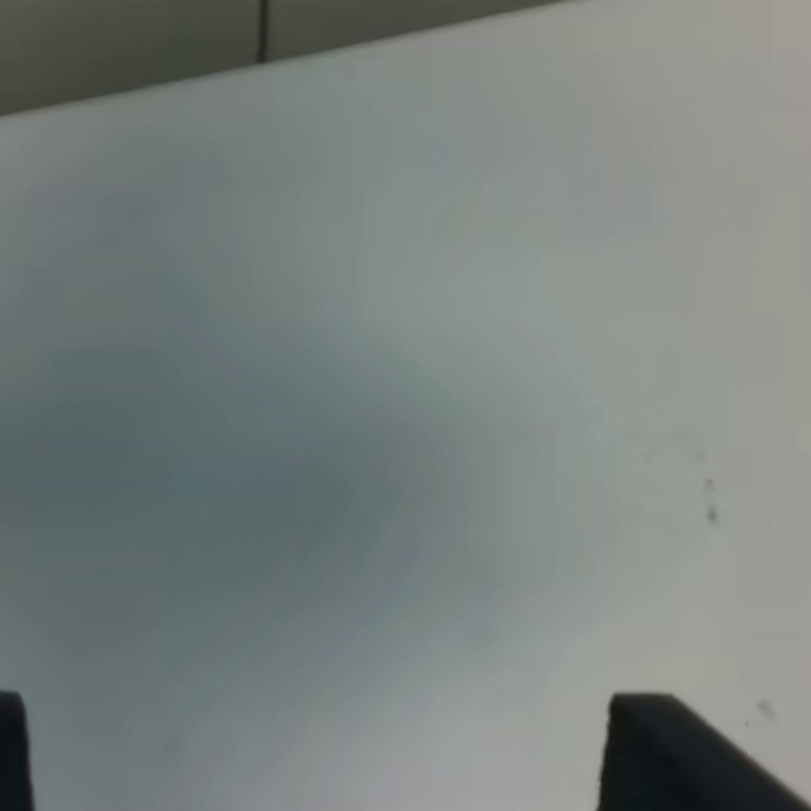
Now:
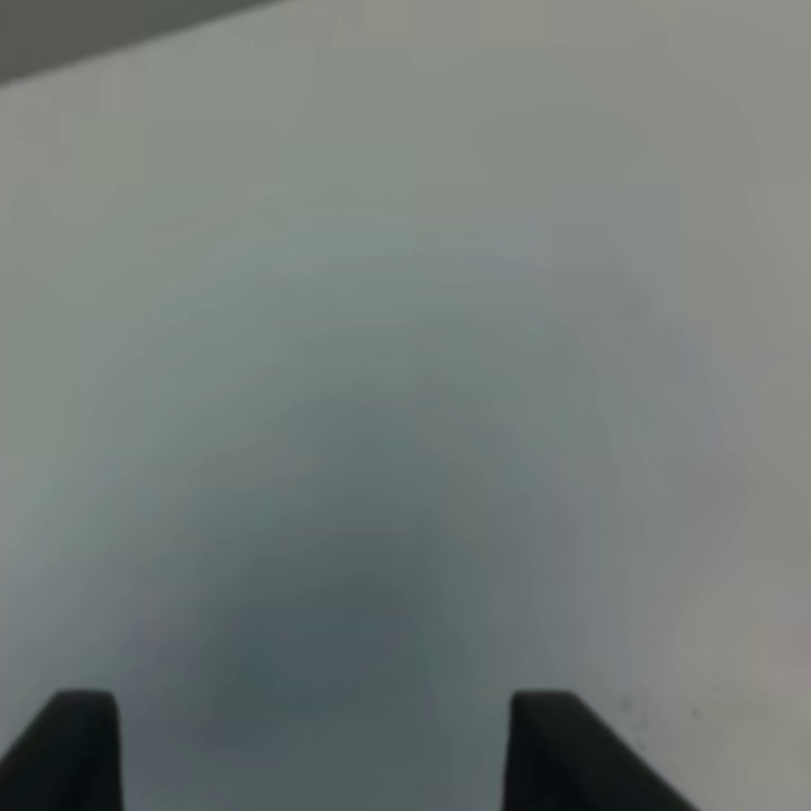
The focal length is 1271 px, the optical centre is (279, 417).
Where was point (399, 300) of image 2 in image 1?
[440, 477]
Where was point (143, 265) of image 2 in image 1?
[149, 405]
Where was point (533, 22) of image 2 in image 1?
[612, 159]
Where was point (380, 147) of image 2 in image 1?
[430, 291]
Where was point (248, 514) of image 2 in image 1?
[260, 710]
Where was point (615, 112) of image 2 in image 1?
[692, 281]
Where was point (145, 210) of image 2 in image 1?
[154, 337]
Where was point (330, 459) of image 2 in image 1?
[353, 655]
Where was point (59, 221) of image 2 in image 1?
[50, 339]
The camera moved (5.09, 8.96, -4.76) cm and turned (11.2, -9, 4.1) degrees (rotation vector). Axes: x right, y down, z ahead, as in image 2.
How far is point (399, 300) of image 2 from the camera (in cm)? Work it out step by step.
Same point in image 1: (440, 477)
Lens distortion: small
With the camera's turn undone = (440, 477) rotated by (-11.2, 9, -4.1) degrees = (670, 718)
Disparity in y = 718 - 300 = 418 px
Pixels from centre = 718 - 417 = 301 px
Depth = (focal length * move down - pixels from centre * move ahead) / disparity = (1271 * 8.96 - 301 * (-4.76)) / 418 = (11388.16 - (-1432.76)) / 418 = 12820.92 / 418 = 30.7 cm
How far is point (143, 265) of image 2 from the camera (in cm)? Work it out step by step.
Same point in image 1: (149, 405)
Lens distortion: small
With the camera's turn undone = (149, 405) rotated by (-11.2, 9, -4.1) degrees = (358, 658)
Disparity in y = 658 - 265 = 393 px
Pixels from centre = 658 - 417 = 241 px
Depth = (focal length * move down - pixels from centre * move ahead) / disparity = (1271 * 8.96 - 241 * (-4.76)) / 393 = (11388.16 - (-1147.16)) / 393 = 12535.32 / 393 = 31.9 cm
